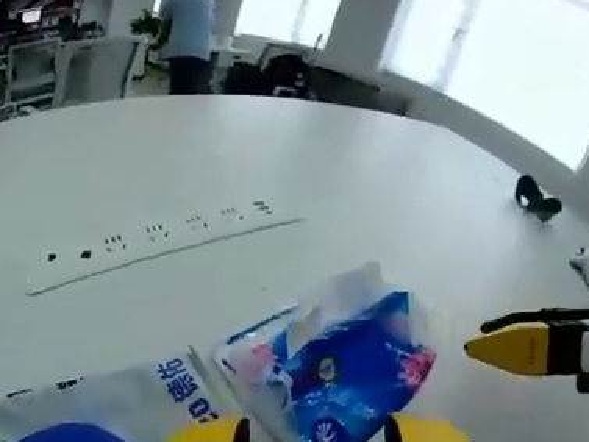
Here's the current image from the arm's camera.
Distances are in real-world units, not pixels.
Pixel (394, 117) and pixel (406, 383) sit about 125.2 centimetres from each other.
The picture puts pixel (319, 277) at a depth of 29.7 centimetres.
The depth of pixel (394, 117) is 128.0 centimetres.
Pixel (494, 71) sits deeper in the scene than pixel (514, 433), by 168.7 centimetres.
In camera coordinates, pixel (406, 383) has a depth of 20.2 centimetres.
The real-world distance between pixel (374, 391) and pixel (514, 433) is approximately 14.3 centimetres.
